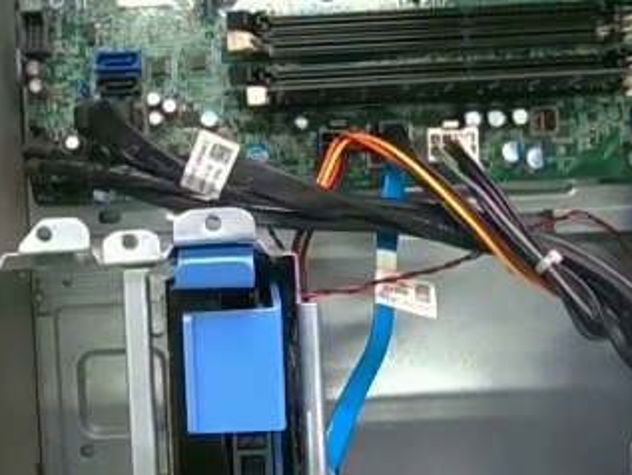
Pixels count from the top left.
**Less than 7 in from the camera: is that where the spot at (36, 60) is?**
no

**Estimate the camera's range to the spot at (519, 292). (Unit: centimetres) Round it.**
I'd estimate 34 cm.

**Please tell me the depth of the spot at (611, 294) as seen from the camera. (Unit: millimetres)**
258 mm from the camera.

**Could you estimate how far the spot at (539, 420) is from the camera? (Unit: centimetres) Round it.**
Roughly 34 cm from the viewpoint.

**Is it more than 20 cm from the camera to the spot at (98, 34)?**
yes

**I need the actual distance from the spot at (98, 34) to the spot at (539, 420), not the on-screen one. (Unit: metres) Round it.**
Roughly 0.24 m in a straight line.

